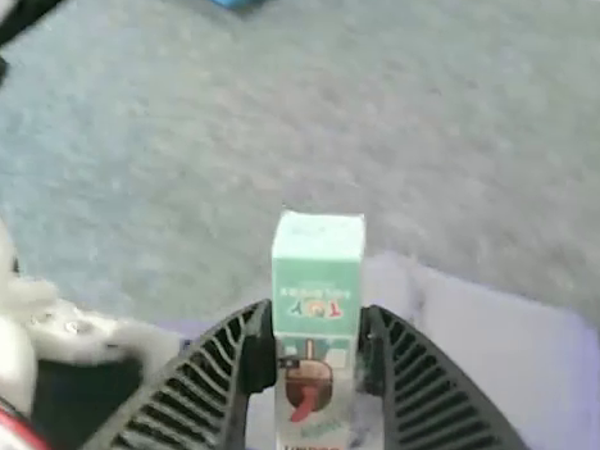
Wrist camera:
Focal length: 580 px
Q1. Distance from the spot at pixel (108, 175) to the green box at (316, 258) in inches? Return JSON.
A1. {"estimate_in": 16.2}

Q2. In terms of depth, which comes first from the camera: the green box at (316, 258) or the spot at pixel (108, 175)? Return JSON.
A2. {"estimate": "green box at (316, 258)"}

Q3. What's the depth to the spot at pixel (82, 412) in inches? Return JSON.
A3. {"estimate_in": 5.0}

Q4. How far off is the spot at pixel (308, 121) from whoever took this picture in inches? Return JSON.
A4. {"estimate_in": 18.4}

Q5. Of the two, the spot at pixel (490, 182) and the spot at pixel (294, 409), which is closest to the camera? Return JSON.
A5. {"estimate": "spot at pixel (294, 409)"}

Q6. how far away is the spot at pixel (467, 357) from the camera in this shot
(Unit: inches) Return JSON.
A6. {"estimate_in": 12.6}

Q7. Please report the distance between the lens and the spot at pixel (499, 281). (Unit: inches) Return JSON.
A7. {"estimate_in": 13.4}

